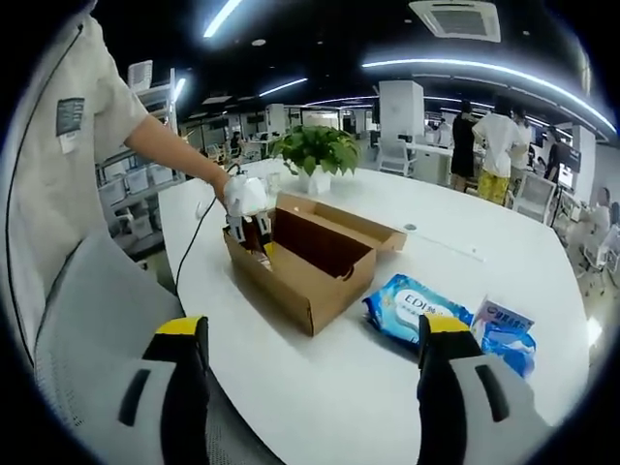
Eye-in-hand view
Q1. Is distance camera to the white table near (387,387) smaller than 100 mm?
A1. Nope.

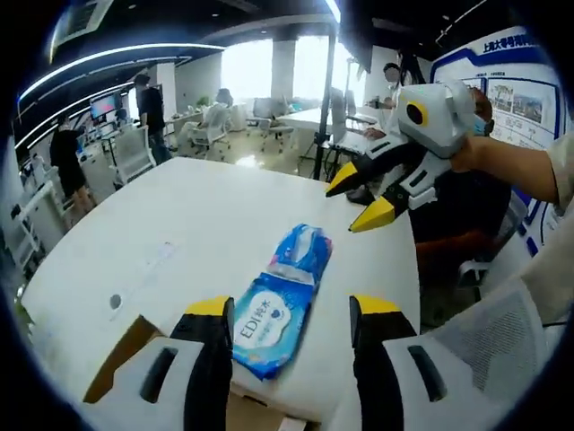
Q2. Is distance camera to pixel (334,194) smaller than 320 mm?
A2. Yep.

